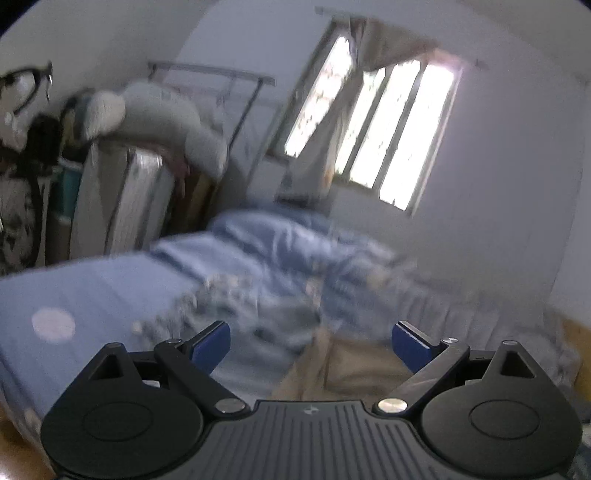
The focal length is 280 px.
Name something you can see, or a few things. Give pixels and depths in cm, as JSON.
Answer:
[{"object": "large white plush toy", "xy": [159, 118], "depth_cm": 93.1}, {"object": "blue-and-white patterned cloth", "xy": [236, 307], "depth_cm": 62.4}, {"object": "bed", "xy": [92, 288], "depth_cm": 47.4}, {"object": "tan garment", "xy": [355, 366], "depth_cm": 60.9}]

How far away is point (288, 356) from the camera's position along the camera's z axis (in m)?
0.55

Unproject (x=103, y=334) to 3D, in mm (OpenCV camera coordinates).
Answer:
(-373, 138, 383)

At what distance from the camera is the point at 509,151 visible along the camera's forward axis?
4.214 feet

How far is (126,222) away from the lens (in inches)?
37.21

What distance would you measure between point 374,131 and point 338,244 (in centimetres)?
79.4

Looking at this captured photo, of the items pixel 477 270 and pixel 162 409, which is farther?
pixel 477 270

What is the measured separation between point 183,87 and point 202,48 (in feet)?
1.22

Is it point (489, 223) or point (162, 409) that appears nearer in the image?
point (162, 409)

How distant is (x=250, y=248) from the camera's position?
1.10 meters

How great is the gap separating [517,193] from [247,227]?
1570mm

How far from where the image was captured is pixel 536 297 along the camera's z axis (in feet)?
4.38

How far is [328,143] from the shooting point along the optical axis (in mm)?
1353

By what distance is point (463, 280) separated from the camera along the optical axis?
142.3 centimetres

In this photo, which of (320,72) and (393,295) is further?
(320,72)

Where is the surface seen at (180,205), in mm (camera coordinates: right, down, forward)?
(-676, -277, 1315)

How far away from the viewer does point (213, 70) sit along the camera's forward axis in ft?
4.38

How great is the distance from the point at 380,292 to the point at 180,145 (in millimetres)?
1051
